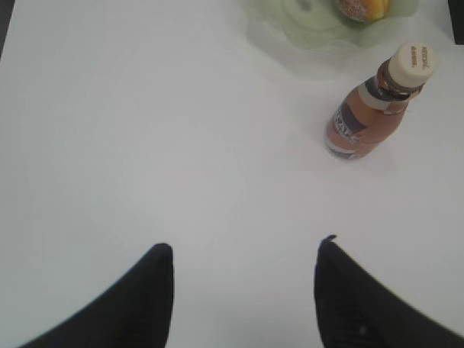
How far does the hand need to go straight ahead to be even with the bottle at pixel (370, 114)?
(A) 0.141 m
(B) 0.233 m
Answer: B
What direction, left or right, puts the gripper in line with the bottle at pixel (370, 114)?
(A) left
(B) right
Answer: B
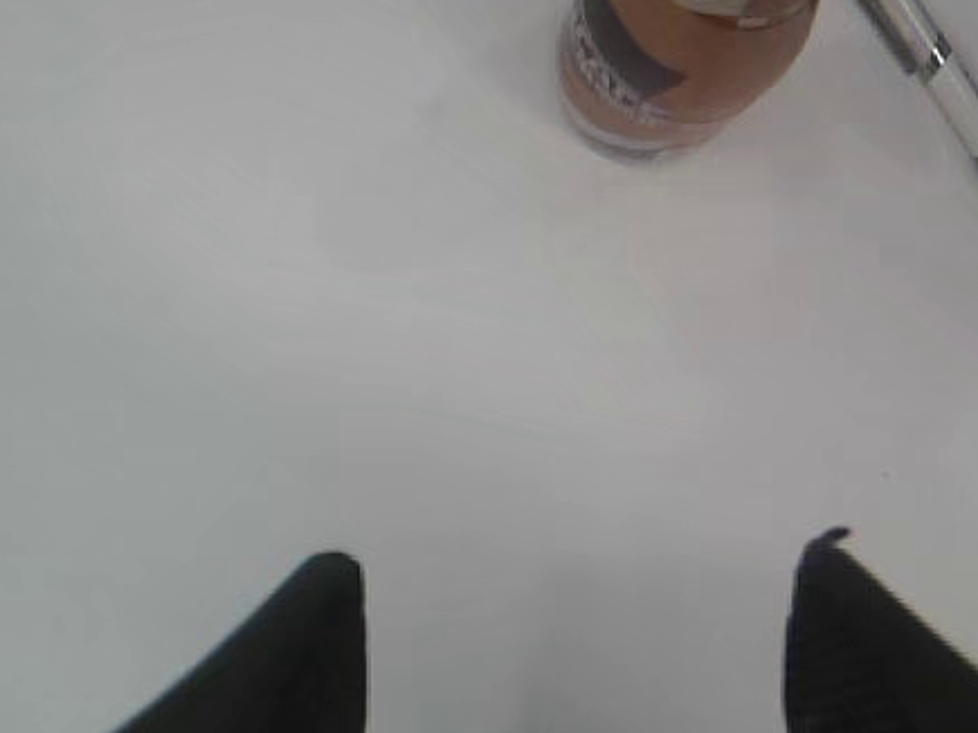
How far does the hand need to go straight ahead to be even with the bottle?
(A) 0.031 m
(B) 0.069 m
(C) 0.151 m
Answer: C
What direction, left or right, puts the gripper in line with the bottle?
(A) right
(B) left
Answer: A
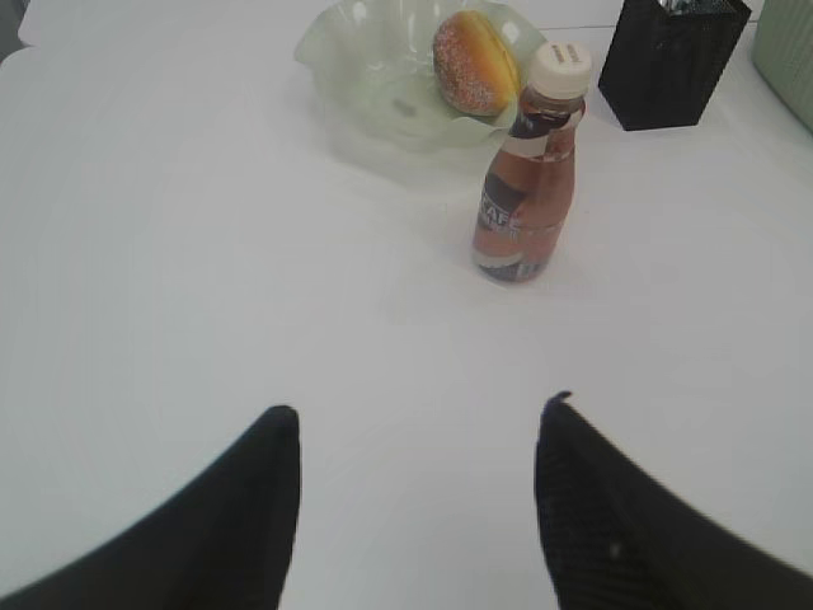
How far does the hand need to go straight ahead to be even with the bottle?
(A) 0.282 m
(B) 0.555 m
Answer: A
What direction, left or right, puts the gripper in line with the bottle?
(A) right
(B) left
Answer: A
